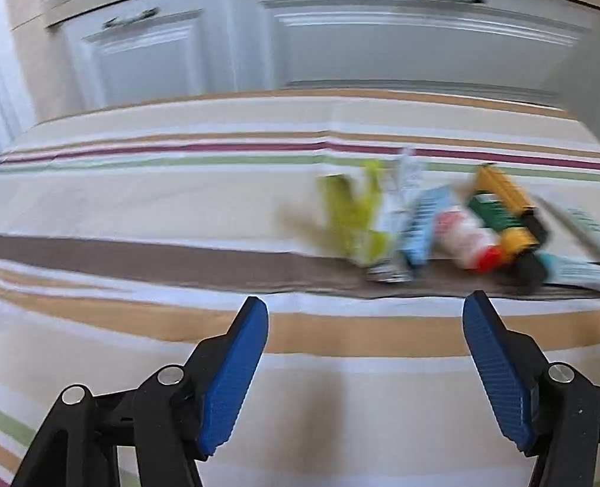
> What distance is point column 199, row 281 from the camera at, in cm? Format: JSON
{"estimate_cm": 20.6}
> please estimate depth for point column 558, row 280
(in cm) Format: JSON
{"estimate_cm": 17.2}
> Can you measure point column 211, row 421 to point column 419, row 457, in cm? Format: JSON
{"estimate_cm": 9.9}
